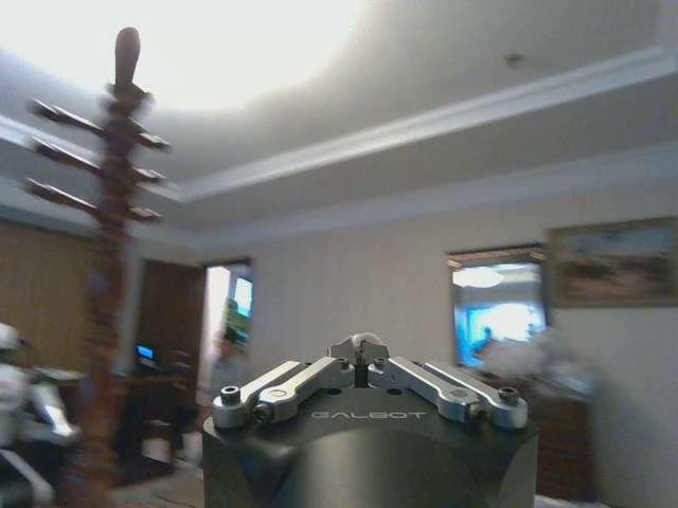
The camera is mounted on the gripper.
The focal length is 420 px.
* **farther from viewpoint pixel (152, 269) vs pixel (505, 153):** Pixel (152, 269).
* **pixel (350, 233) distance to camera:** 4.2 m.
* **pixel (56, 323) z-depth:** 4.4 m.
